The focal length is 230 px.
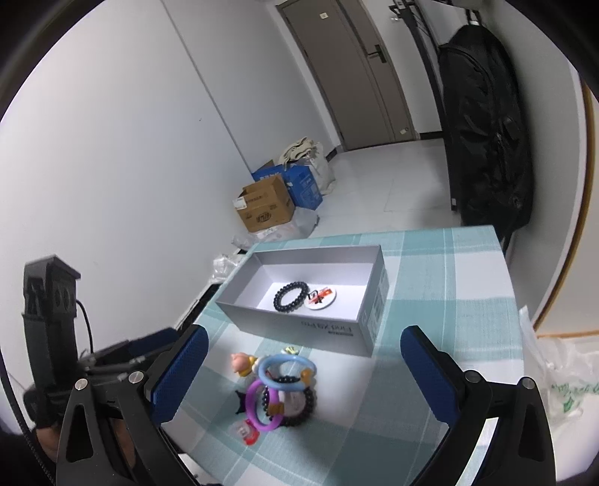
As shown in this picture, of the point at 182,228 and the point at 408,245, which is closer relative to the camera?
the point at 408,245

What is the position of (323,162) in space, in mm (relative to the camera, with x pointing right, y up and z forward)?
(127, 695, 1556)

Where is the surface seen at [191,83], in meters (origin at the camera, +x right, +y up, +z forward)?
(-0.649, 1.008, 0.907)

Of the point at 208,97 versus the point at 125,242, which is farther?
the point at 208,97

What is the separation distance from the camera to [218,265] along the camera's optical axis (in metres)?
1.12

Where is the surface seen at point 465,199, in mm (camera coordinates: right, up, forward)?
(336, 125, 387)

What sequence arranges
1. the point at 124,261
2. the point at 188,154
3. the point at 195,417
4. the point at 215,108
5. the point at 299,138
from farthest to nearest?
the point at 299,138
the point at 215,108
the point at 188,154
the point at 124,261
the point at 195,417

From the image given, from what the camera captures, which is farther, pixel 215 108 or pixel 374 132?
pixel 374 132

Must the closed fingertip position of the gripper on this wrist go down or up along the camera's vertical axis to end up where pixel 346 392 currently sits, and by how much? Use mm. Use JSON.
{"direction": "down", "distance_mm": 84}

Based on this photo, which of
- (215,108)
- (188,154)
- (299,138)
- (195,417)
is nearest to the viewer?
(195,417)

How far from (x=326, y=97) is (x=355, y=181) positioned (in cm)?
123.8

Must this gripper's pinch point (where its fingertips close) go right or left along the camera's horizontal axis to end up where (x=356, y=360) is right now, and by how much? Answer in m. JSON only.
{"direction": "right", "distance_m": 0.048}

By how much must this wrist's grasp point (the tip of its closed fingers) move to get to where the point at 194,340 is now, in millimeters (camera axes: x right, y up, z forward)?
(-51, 0, -39)

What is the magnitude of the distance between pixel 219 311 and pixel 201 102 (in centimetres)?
125.9

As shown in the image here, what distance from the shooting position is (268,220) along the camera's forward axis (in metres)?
1.21

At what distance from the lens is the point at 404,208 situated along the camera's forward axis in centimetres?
112.7

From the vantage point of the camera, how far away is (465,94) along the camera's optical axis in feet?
0.76

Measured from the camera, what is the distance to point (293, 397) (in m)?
0.19

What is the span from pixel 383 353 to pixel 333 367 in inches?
2.02

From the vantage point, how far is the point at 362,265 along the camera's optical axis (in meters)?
0.26

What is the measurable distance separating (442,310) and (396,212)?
1024mm

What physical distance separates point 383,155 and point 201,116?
5.151 ft

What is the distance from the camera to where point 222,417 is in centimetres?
19.7

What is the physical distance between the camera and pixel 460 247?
25.2cm

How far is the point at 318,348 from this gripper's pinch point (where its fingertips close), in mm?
118

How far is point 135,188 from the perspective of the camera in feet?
2.55

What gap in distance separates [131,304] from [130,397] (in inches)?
40.29
